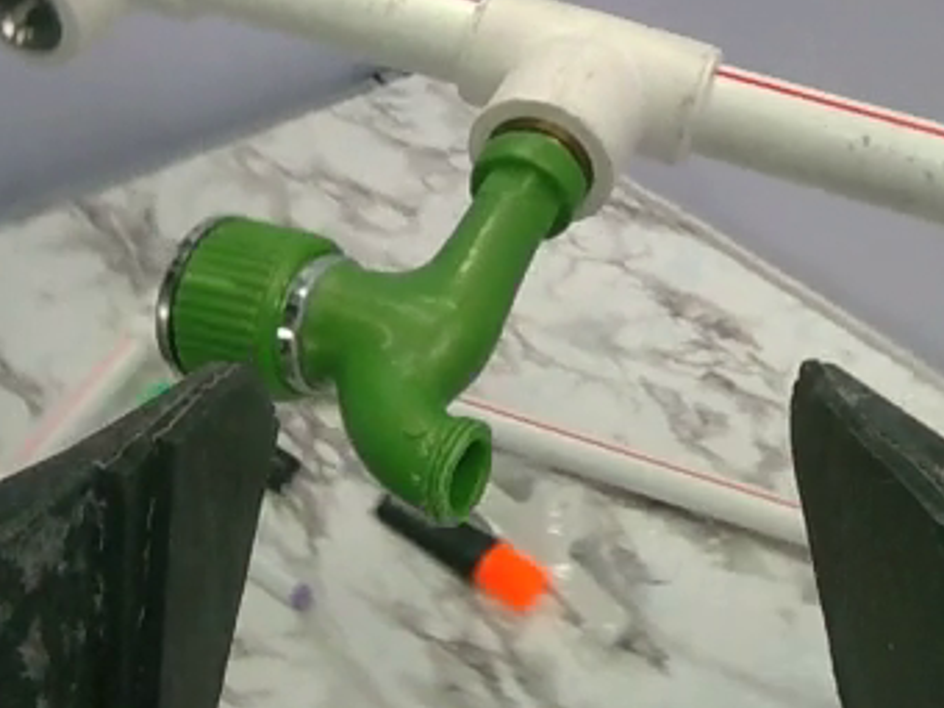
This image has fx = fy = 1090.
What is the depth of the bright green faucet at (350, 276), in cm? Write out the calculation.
Actual span ~ 6.6 cm
Endpoints: (203, 227), (500, 327)
Span in pixels = sqrt((500 - 203)**2 + (327 - 227)**2) = 313 px
Depth = focal length * actual span / span in pixels = 1090 * 6.6 / 313 = 23.0 cm
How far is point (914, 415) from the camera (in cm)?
76.3
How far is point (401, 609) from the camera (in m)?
0.581
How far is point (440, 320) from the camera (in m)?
0.215
